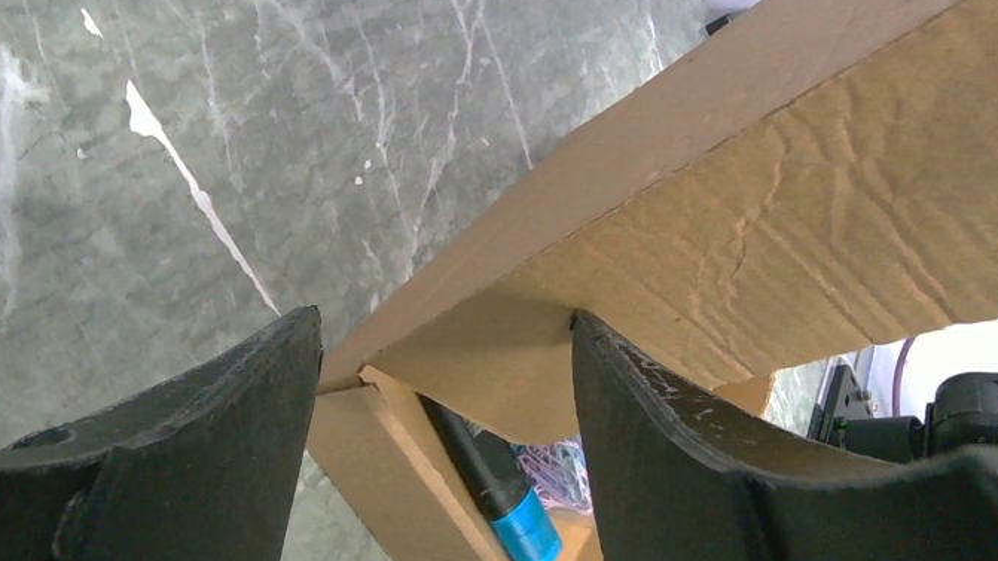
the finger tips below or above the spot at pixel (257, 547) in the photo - above
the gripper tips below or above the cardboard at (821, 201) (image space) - below
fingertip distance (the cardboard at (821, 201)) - 0.081 m
